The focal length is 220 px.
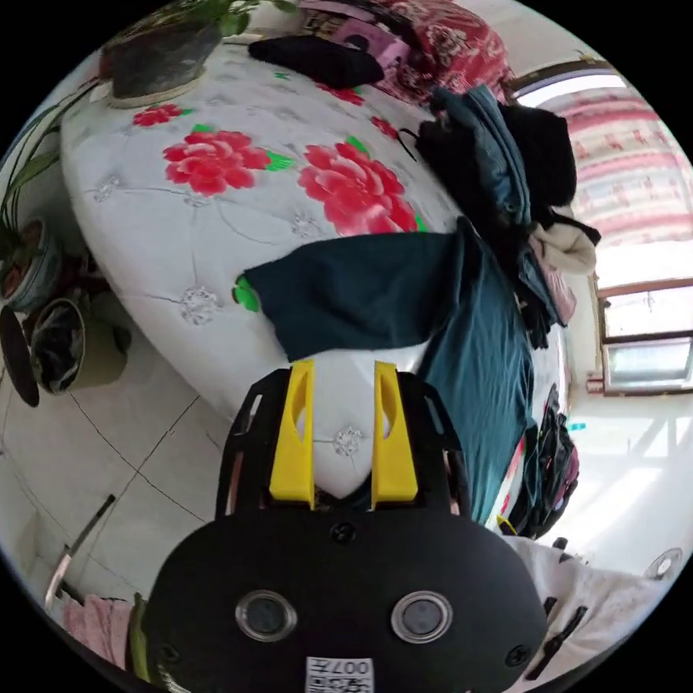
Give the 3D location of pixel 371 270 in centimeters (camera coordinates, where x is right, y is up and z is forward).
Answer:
(2.9, 8.6, 24.2)

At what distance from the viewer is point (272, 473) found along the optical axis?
6.1 centimetres

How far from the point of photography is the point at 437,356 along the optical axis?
0.929 ft

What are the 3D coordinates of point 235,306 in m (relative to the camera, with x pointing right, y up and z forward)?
(-0.090, 0.033, 0.166)

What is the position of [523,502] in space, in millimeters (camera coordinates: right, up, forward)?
(640, -548, 499)

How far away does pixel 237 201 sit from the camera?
17.5cm

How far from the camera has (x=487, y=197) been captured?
0.360 metres

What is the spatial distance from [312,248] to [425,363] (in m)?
0.195

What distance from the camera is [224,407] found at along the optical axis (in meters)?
0.168

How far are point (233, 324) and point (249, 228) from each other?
0.094 meters

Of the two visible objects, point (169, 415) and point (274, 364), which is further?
point (169, 415)

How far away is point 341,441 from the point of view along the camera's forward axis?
200mm

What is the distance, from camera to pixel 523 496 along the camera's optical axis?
1.697 feet

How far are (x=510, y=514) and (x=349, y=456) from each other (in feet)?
2.608

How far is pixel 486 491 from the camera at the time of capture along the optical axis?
14.02 inches

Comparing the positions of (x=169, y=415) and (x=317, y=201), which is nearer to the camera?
(x=317, y=201)

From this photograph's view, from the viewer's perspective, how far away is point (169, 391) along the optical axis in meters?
0.689

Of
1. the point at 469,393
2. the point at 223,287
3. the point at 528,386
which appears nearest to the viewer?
the point at 223,287

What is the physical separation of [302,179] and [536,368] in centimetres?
92.3

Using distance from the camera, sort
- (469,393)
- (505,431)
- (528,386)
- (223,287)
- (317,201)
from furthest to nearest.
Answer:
(528,386), (505,431), (469,393), (317,201), (223,287)

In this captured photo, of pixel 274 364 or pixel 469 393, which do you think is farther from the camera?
pixel 469 393

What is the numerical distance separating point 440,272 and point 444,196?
23.5 centimetres

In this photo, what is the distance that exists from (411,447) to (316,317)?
15.0 centimetres
